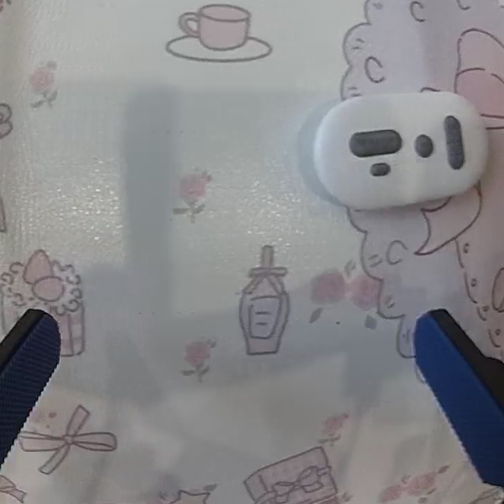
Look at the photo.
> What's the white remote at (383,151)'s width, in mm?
About 38 millimeters.
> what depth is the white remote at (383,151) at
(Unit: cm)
About 14 centimeters.
